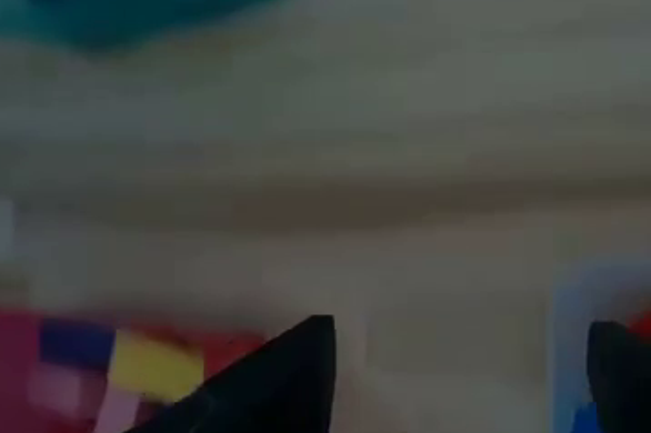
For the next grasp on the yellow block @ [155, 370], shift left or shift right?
Left!
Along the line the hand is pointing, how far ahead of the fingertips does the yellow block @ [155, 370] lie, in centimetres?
I'd say 14.6 cm.
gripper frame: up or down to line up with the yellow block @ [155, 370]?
Go down.
